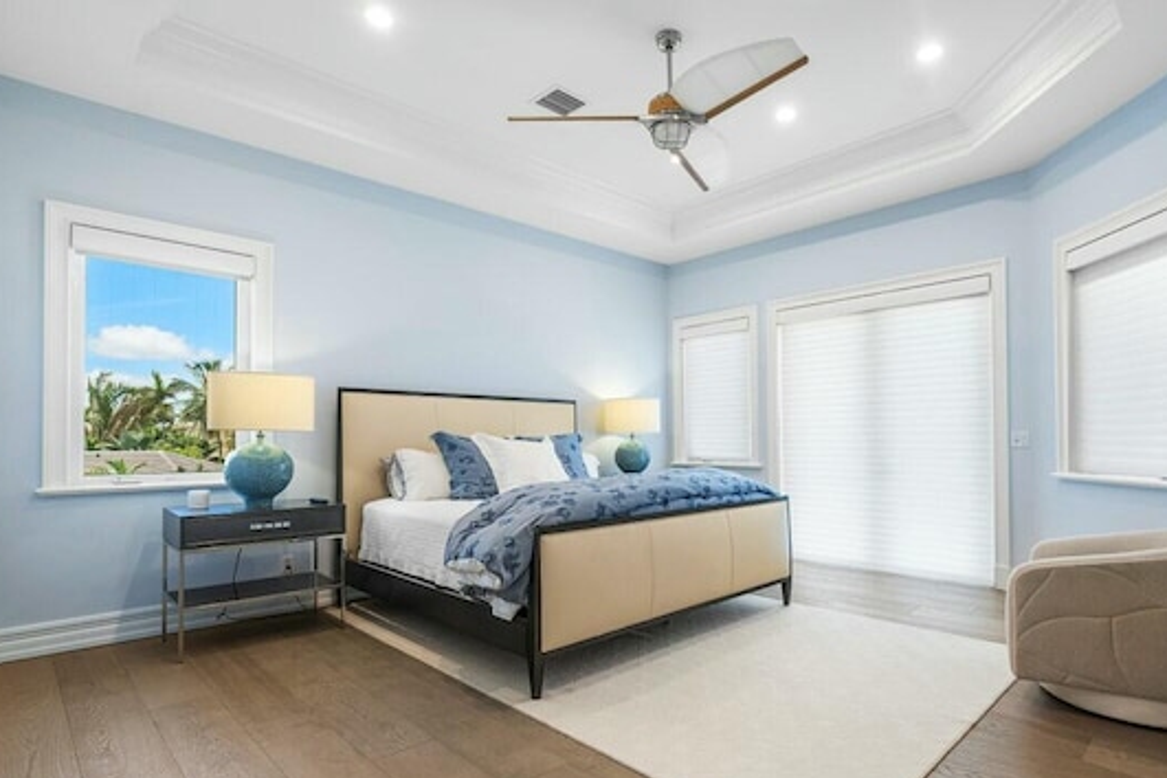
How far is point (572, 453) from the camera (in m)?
4.793
